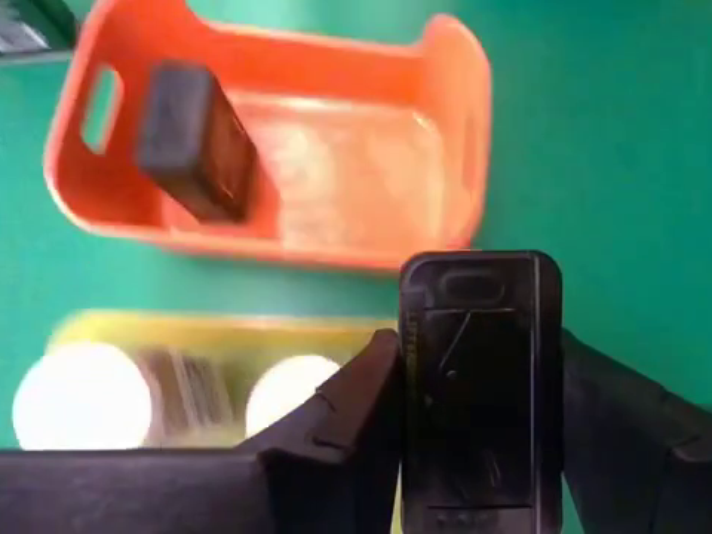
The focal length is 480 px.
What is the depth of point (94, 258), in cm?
29.7
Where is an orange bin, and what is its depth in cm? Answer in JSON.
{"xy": [365, 113], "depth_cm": 33.2}
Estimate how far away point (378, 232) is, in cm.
31.3
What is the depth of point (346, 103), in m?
0.329
